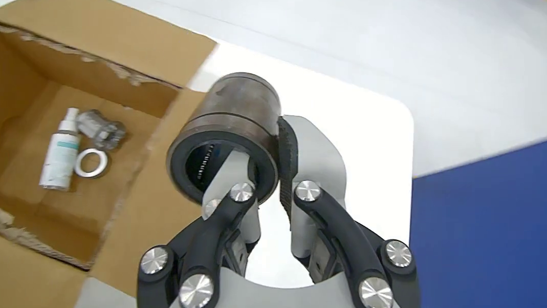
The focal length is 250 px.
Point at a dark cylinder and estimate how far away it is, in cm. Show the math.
Pixel: (239, 113)
Endpoints: (178, 136), (277, 140)
Apparent size = √((277 − 178)² + (140 − 136)²) = 99 px
True size ≈ 4.3 cm
Distance from the camera = focal length × true size / apparent size = 250 × 4.3 / 99 = 10.9 cm
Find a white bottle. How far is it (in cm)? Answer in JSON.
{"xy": [64, 143], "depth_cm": 38.1}
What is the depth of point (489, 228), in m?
0.63
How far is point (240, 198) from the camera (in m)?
0.09
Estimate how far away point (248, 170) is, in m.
0.10
